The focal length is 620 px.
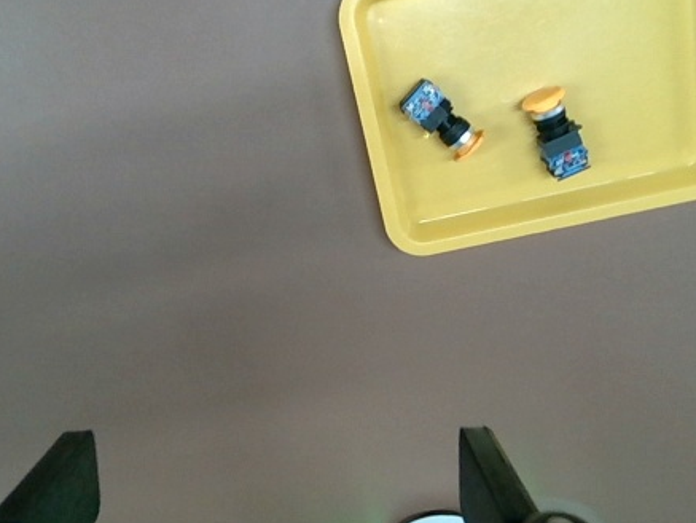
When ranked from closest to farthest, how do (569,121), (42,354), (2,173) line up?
(569,121) < (2,173) < (42,354)

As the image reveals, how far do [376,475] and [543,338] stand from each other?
0.831 feet

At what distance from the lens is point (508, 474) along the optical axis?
130mm

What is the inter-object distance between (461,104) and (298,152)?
0.528ft

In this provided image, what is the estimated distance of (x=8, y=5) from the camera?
0.538 meters

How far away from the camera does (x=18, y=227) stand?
0.622 meters

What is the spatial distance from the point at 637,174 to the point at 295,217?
0.336 meters

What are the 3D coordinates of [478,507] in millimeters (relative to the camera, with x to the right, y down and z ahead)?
(28, 53, 137)

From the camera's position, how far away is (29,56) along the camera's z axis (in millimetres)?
556

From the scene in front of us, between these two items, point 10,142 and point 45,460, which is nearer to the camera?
point 45,460

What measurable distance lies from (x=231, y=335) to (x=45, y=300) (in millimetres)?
205

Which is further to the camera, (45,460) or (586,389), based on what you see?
(586,389)

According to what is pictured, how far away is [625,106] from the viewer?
0.577 m

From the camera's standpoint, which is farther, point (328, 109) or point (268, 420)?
point (268, 420)

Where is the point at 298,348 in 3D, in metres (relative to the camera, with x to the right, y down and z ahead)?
(-0.054, 0.093, 0.678)

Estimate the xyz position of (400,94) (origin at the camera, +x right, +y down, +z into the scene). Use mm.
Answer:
(49, -157, 573)

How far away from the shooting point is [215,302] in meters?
0.656

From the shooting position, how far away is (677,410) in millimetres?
706

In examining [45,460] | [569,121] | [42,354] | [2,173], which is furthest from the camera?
[42,354]

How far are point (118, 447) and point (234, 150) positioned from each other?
15.32 inches

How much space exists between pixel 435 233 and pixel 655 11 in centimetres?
27.9

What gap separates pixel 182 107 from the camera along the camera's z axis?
0.576 metres

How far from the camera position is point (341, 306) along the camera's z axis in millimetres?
658
